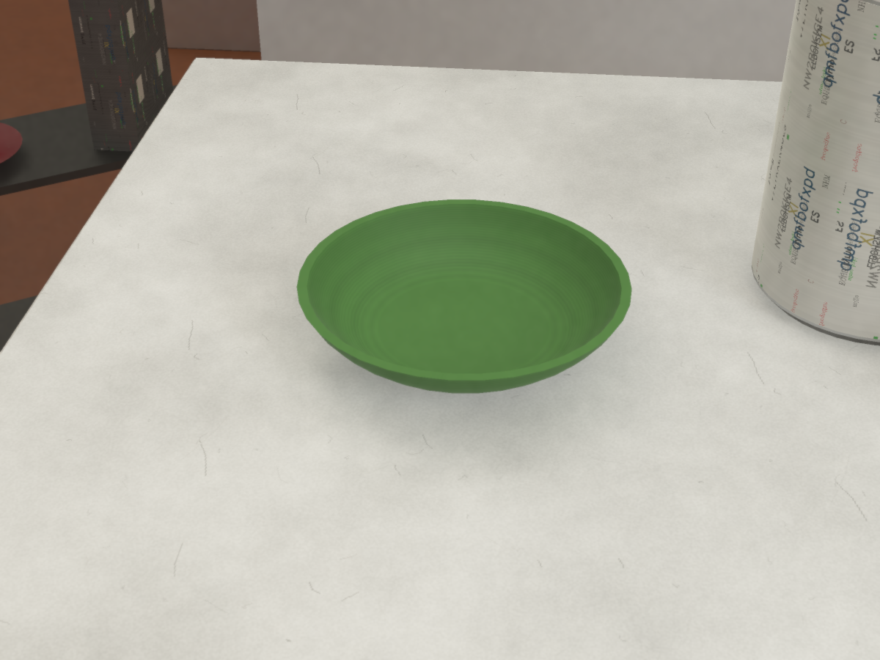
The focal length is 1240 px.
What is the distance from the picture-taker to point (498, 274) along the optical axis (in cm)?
40.3

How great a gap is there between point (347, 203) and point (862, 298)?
0.183 meters

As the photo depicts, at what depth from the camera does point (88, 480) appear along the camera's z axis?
1.078 ft

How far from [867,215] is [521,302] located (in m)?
0.106

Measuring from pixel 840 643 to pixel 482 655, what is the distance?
82 millimetres

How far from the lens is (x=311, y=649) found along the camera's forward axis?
282mm

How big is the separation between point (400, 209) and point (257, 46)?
2385 mm

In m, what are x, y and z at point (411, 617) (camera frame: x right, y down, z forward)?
(-0.007, 0.067, 0.290)

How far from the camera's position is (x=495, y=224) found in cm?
40.9

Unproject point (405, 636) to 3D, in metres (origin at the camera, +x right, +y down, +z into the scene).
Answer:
(-0.008, 0.070, 0.285)

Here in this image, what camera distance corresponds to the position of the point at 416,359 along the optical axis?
36.7cm

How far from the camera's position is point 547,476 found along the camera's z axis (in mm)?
330

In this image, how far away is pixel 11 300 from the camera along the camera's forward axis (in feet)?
6.227

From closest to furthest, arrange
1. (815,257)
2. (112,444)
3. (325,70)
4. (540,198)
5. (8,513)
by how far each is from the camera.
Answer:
(8,513) < (112,444) < (815,257) < (540,198) < (325,70)

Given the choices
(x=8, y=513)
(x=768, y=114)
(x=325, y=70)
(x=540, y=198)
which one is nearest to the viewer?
(x=8, y=513)

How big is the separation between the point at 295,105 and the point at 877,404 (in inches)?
10.77

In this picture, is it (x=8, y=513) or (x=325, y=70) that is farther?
(x=325, y=70)

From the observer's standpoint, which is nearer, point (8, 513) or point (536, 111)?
point (8, 513)

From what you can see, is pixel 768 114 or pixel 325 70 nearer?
pixel 768 114

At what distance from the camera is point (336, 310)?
1.234 ft

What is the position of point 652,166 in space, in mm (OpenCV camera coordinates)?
(81, -63, 477)

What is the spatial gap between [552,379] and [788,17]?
412 mm

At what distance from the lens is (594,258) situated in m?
0.388
